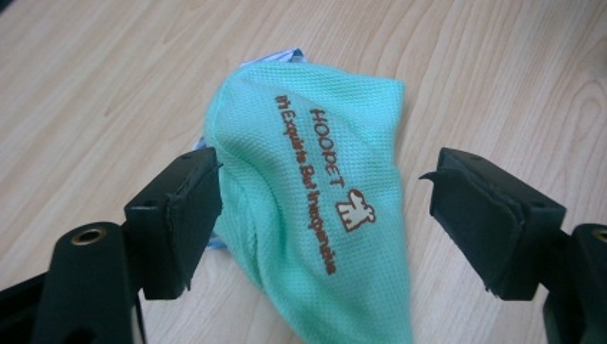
How far is the green cloth at x=315, y=194 to pixel x=32, y=80, in centimetres? Answer in JSON.
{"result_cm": 27.1}
Which is closer: pixel x=168, y=314, the green cloth at x=315, y=194? Answer in JSON.
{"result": "green cloth at x=315, y=194"}
Give me the depth of pixel x=294, y=323. (Unit: centimetres) Answer in JSON.
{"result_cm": 15.7}
distance pixel x=385, y=297 and pixel x=553, y=218
(Unit: centimetres) Answer in JSON.
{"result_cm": 10.3}
If I'm looking through this camera, how far away is pixel x=407, y=241, in centimetres? Answer in JSON.
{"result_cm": 17.6}
Does pixel x=385, y=297 appear closer to the camera than pixel x=470, y=184 in this picture? Answer in JSON.
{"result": false}
